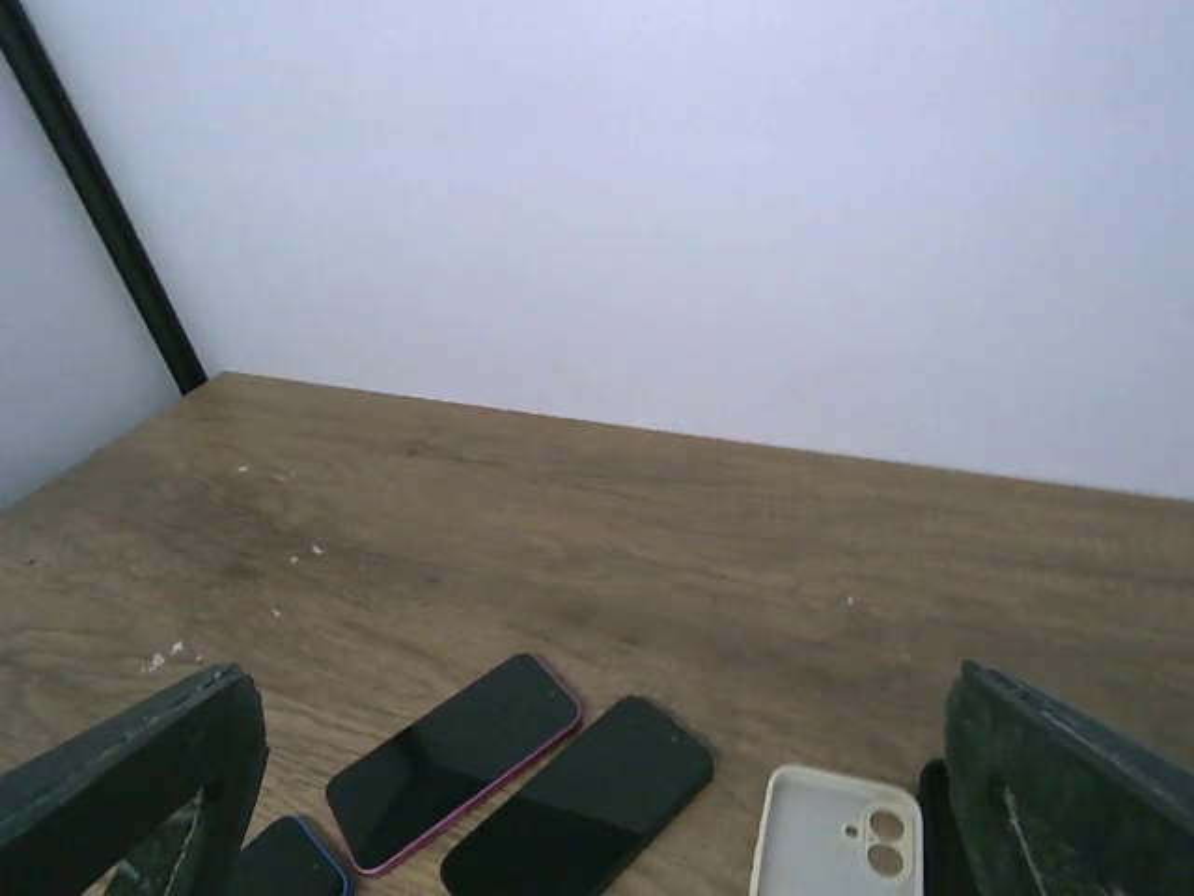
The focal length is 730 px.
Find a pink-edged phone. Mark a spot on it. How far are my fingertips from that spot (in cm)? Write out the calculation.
Where the fingertips would meet: at (605, 711), depth ≈ 9.5 cm
Pink-edged phone: at (452, 760), depth ≈ 42.3 cm
Ahead = object depth − fingertip depth = 42.3 − 9.5 = 32.8 cm
Right of the fingertips ≈ -8.4 cm
Down from the fingertips ≈ 14.8 cm
Straight-line distance = √(ahead² + right² + down²) = √(32.8² + (-8.4)² + 14.8²) = 37.0 cm
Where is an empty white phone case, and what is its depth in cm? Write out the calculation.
Position in the image: (834, 835)
Opposite edges: (760, 829), (922, 829)
Size in pixels = 922 − 760 = 162 px
Actual size ≈ 8.0 cm
Depth = focal length × actual size / size in pixels = 730 × 8.0 / 162 = 36.0 cm
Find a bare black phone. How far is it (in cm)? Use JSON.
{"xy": [579, 799], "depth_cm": 39.3}
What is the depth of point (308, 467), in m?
0.72
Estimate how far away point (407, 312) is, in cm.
74.5
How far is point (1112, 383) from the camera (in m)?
0.50
